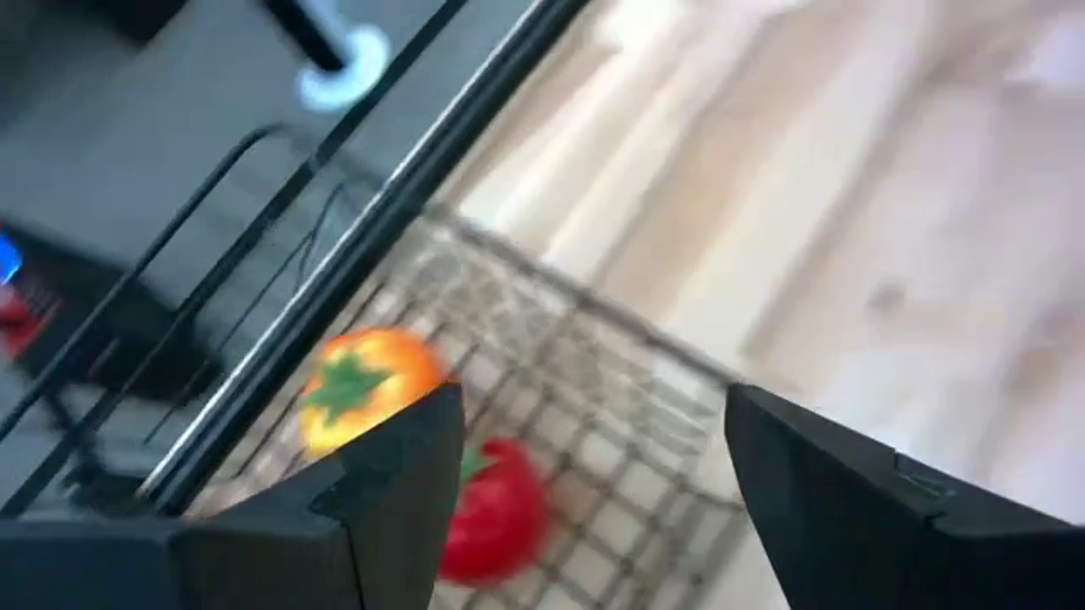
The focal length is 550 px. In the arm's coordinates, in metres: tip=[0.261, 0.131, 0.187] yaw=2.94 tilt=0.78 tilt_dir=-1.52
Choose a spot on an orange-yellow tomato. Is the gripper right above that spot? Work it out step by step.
Orange-yellow tomato: pixel (390, 349)
Where the gripper would land: (659, 489)
Error right in the picture ≈ -0.129 m
Error up in the picture ≈ 0.068 m
Picture right, in the arm's axes = (cos(yaw), sin(yaw)) = (cos(2.94), sin(2.94)) = (-0.980, 0.200)
Picture up, in the arm's axes = (-sin(yaw), cos(yaw)) = (-0.200, -0.980)
Move = error right × picture right + error up × picture up = -0.129 × (-0.980, 0.200) + 0.068 × (-0.200, -0.980) = (0.113, -0.092) m
Target = tip + move = (0.261, 0.131) + (0.113, -0.092) = (0.374, 0.039) m
Length of the move = √(0.113² + (-0.092)²) = 0.146 m
Lined up (within 0.02 m)? 0.146 ≥ 0.02, so no
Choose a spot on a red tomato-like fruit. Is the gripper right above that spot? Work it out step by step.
Red tomato-like fruit: pixel (499, 519)
Where the gripper would land: (659, 489)
Error right in the picture ≈ -0.066 m
Error up in the picture ≈ -0.016 m
Picture right, in the arm's axes = (cos(yaw), sin(yaw)) = (cos(2.94), sin(2.94)) = (-0.980, 0.200)
Picture up, in the arm's axes = (-sin(yaw), cos(yaw)) = (-0.200, -0.980)
Move = error right × picture right + error up × picture up = -0.066 × (-0.980, 0.200) + (-0.016) × (-0.200, -0.980) = (0.068, 0.002) m
Target = tip + move = (0.261, 0.131) + (0.068, 0.002) = (0.329, 0.133) m
Length of the move = √(0.068² + 0.002²) = 0.068 m
Lined up (within 0.02 m)? 0.068 ≥ 0.02, so no
